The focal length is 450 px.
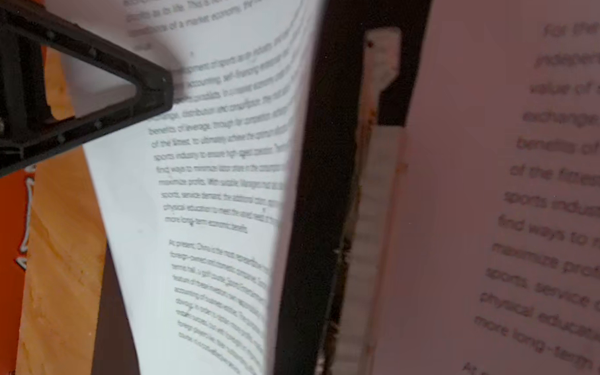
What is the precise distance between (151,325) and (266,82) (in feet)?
0.427

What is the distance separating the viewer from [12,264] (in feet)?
2.112

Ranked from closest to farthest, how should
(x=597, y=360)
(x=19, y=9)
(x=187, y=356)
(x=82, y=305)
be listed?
1. (x=597, y=360)
2. (x=19, y=9)
3. (x=187, y=356)
4. (x=82, y=305)

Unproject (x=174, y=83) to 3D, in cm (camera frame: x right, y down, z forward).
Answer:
(-5.4, -4.0, 18.9)

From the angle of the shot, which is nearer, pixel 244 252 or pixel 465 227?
pixel 465 227

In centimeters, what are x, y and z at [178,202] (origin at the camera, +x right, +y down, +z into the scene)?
(-5.4, 0.7, 19.2)

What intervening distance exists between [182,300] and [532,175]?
0.469 feet

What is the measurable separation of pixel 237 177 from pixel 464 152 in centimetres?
8.3

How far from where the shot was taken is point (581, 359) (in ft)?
0.350

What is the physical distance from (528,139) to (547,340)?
47 millimetres

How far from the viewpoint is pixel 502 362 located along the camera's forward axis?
119 mm

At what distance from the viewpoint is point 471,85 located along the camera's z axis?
0.442 ft

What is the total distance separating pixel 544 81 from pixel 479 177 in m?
0.026

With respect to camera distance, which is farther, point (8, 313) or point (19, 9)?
point (8, 313)

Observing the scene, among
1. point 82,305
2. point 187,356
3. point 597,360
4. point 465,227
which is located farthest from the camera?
point 82,305

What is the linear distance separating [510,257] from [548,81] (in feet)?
0.138

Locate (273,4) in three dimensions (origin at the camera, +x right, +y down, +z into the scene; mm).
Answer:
(-11, -59, 164)

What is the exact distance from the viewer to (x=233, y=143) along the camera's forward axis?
175 millimetres

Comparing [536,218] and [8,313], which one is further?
[8,313]

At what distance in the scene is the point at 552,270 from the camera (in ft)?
0.374

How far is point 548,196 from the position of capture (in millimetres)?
117

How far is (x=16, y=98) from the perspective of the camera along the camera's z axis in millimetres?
168

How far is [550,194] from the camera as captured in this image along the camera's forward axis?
0.117 metres
